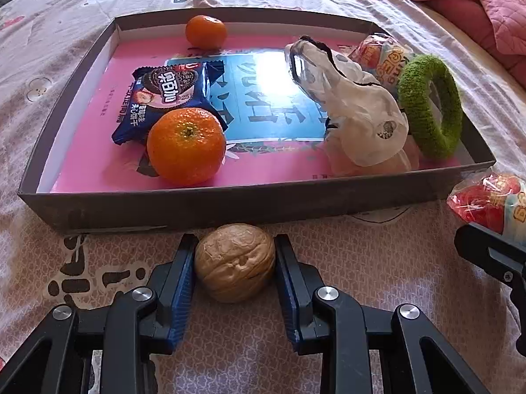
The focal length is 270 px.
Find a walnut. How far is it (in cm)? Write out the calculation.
Pixel: (234, 262)
Opposite edges: (194, 263), (274, 263)
Span in pixels = 274 − 194 = 80 px
Real span ≈ 3.1 cm
Distance = focal length × real span / span in pixels = 270 × 3.1 / 80 = 10.5 cm
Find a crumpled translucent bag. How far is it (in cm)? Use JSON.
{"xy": [353, 113], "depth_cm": 11.2}
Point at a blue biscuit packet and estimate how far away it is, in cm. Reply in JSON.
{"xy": [163, 99], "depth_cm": 15.4}
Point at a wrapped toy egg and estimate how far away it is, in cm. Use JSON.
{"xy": [379, 57], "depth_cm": 17.5}
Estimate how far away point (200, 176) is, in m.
0.131
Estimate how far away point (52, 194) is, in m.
0.102
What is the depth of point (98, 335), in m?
0.062
